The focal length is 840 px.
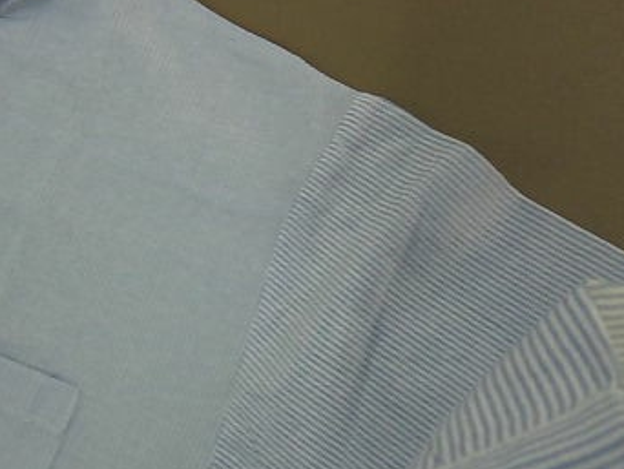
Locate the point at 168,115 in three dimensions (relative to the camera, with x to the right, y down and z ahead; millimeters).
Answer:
(-68, -56, 395)

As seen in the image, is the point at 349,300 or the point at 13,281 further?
the point at 13,281

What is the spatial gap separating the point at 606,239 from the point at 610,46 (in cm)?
8.2

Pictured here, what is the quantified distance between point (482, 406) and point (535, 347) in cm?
2.2

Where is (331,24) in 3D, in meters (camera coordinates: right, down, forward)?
(0.008, -0.096, 0.391)

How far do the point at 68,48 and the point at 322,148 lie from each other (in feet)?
0.486

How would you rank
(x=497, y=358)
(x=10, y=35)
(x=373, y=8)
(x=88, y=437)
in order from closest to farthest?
(x=497, y=358) → (x=88, y=437) → (x=373, y=8) → (x=10, y=35)

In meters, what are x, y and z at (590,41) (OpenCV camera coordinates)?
(0.114, -0.080, 0.363)

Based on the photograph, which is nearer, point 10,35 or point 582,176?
point 582,176

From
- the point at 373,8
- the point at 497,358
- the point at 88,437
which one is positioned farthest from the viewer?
the point at 373,8

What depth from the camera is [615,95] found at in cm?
35.5

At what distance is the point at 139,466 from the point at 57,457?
0.137ft

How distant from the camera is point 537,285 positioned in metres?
0.341

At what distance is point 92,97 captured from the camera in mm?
407

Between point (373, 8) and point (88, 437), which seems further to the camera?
point (373, 8)

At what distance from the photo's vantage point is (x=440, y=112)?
1.211 ft

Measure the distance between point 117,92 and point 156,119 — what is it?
2.7 cm

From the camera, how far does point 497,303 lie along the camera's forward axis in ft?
1.130

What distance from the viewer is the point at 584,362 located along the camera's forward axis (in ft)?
0.700

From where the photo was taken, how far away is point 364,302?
1.167 ft

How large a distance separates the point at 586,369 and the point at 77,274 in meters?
0.246

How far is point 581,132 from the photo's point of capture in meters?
0.354

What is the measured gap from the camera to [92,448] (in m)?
0.358
